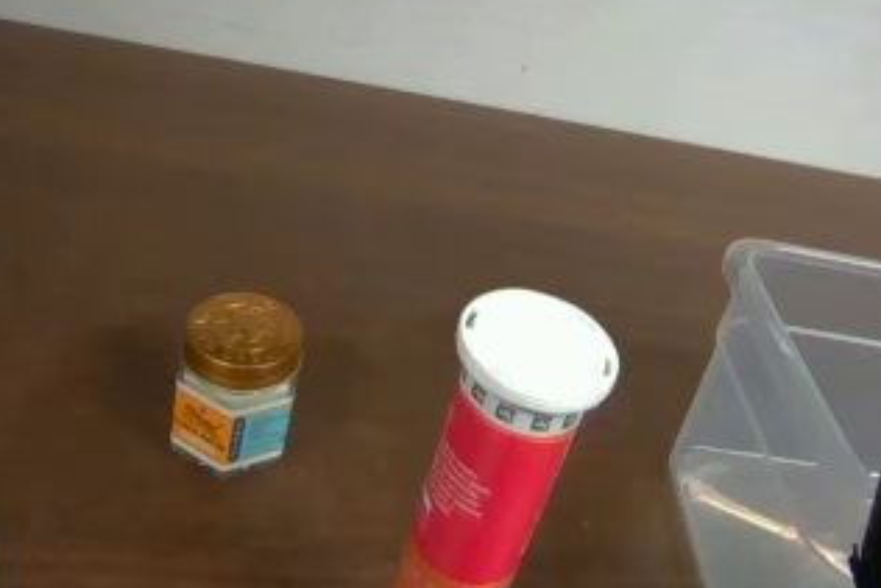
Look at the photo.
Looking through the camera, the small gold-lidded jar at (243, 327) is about 30 centimetres away.
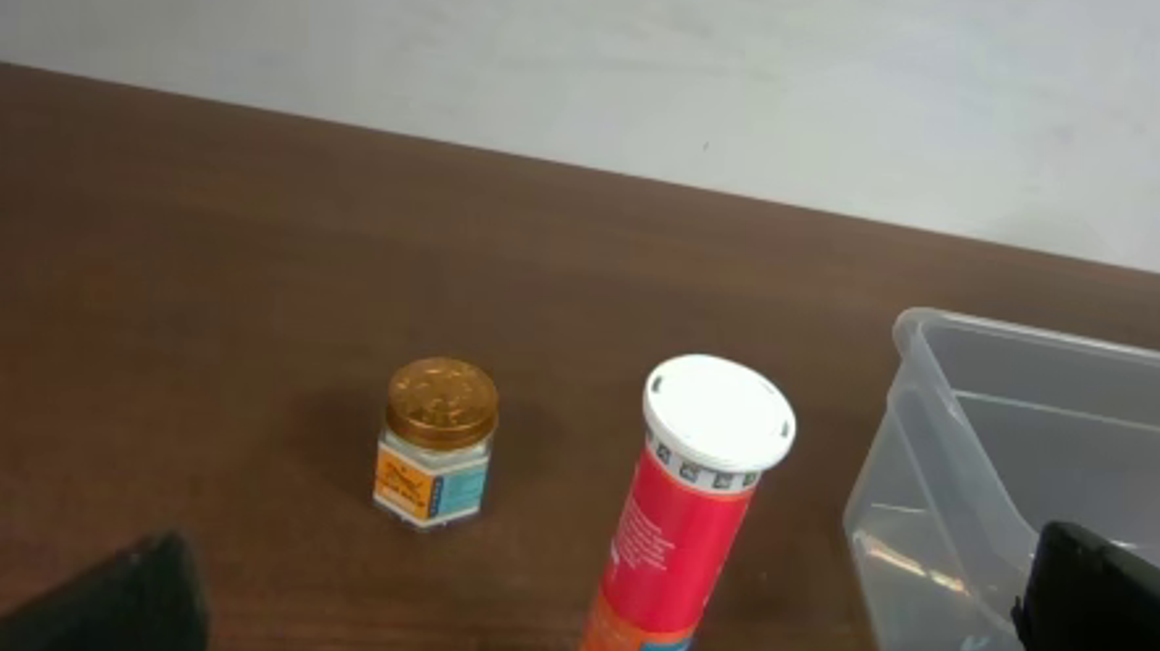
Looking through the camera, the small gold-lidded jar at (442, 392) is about 30 centimetres away.
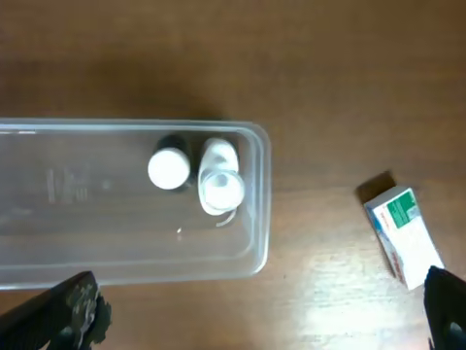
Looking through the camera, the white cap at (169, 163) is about 23 centimetres away.
